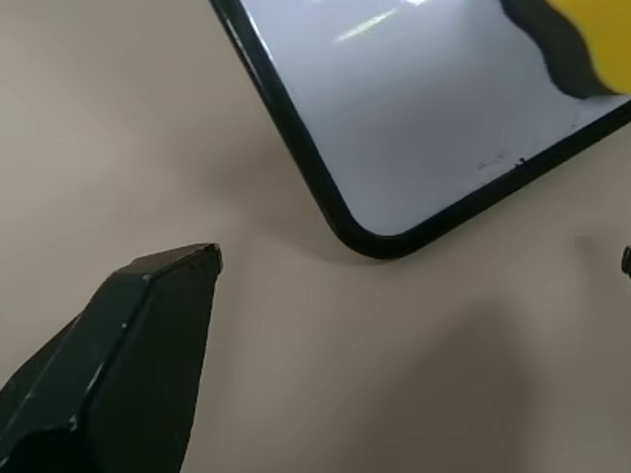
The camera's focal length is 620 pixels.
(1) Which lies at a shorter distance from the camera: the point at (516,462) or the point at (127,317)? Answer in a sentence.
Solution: Between the point at (516,462) and the point at (127,317), the one closer to the camera is the point at (127,317).
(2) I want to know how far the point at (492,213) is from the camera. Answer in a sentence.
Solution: The distance between the lens and the point at (492,213) is 12.6 centimetres.
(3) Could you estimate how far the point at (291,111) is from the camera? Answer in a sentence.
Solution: In this image, the depth of the point at (291,111) is roughly 11.0 centimetres.
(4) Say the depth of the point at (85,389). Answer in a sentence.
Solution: Relative to the camera, the point at (85,389) sits at a depth of 6.4 centimetres.
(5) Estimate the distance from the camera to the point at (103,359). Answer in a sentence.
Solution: Seen from the camera, the point at (103,359) lies at a depth of 6.7 centimetres.
